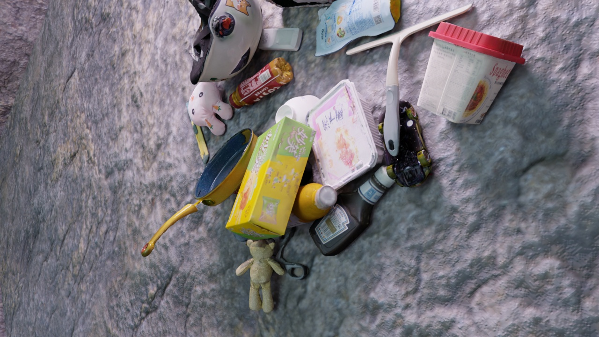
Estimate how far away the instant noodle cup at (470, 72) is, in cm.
63.0
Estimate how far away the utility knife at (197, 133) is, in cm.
118.2
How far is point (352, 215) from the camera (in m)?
0.749
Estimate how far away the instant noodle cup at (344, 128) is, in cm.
78.2
